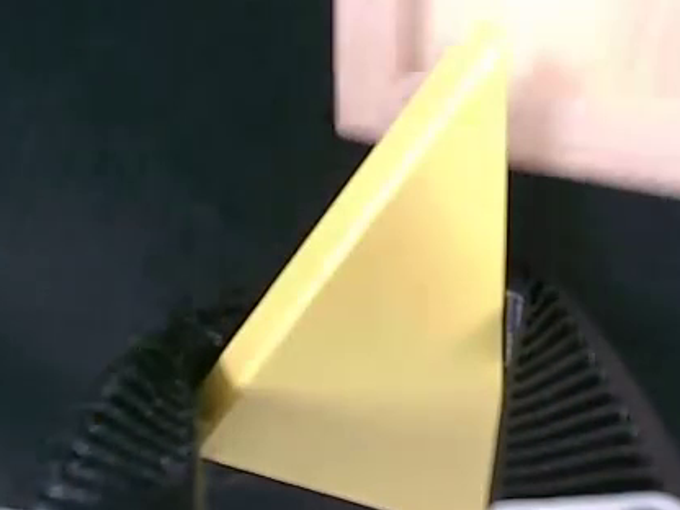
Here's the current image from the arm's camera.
Question: For my depth test, please say which of the spot at [602, 303] and the spot at [402, 247] is the farther object.
Answer: the spot at [602, 303]

Question: Need depth of the spot at [630, 30] from the camera.
Answer: 10.5 cm

Question: How much distance separates the camera from the spot at [128, 398]?
Answer: 9.9 cm

Question: What's the z-distance of the spot at [487, 177] from the camera?
Answer: 10.4 cm

